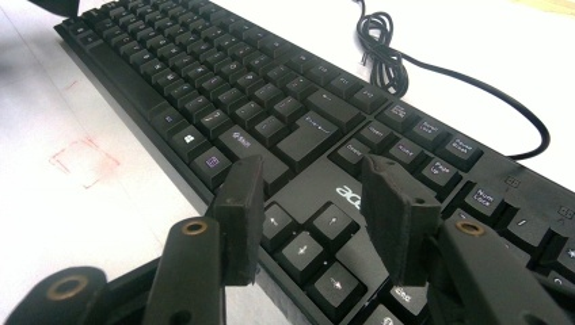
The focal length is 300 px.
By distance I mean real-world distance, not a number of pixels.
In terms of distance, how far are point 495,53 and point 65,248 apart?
33.2 cm

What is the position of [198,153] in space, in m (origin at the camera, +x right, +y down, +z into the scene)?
(-0.049, -0.005, 0.165)

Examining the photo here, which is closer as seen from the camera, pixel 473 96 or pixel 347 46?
pixel 473 96

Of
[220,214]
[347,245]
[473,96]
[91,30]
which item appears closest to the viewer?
[220,214]

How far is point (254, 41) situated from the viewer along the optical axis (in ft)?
0.744

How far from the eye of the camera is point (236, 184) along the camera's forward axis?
0.082m

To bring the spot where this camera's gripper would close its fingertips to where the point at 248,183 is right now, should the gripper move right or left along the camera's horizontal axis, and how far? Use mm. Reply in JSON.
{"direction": "left", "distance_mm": 20}

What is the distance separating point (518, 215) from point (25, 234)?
243 millimetres

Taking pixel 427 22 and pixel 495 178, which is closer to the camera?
pixel 495 178

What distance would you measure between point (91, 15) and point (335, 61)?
0.232m

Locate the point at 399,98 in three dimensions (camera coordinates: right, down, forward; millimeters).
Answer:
(75, -43, 197)

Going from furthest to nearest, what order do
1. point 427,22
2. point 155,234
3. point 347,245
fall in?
point 427,22, point 155,234, point 347,245

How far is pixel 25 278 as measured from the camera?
5.56 inches

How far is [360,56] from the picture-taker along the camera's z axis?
248 millimetres

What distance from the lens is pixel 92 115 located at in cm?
21.4

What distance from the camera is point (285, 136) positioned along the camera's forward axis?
17.0cm

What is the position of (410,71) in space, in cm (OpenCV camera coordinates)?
(9.7, -7.2, 23.2)

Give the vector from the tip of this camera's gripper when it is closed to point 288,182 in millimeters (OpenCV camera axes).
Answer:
(-8, 4, 40)

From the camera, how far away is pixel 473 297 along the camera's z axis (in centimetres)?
5.2

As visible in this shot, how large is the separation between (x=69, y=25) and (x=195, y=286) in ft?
1.044

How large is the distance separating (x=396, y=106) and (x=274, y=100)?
0.241ft

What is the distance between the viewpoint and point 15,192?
0.568 feet

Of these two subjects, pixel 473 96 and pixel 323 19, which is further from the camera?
pixel 323 19

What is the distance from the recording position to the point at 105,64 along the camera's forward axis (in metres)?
0.224

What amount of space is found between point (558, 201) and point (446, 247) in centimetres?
11.4

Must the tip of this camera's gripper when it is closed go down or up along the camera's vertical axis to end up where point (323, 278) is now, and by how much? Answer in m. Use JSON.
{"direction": "down", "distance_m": 0.040}

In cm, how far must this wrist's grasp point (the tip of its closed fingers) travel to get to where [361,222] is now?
4.0
